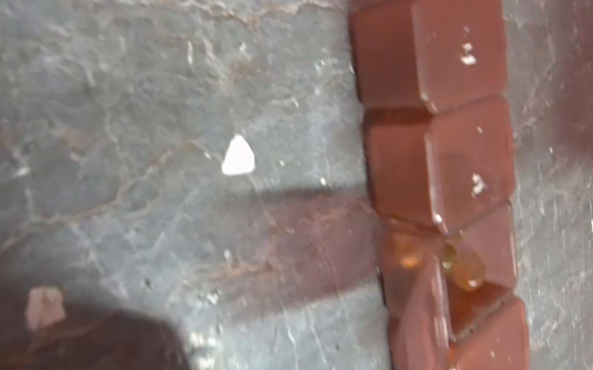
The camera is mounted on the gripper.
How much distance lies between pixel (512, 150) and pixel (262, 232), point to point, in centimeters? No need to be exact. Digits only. 8
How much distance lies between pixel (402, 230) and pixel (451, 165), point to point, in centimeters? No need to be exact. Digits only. 2
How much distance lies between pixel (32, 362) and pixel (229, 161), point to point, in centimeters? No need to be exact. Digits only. 5
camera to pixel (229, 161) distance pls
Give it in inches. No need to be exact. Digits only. 4
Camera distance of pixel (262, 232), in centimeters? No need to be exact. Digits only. 11
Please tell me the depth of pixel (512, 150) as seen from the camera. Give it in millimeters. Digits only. 145
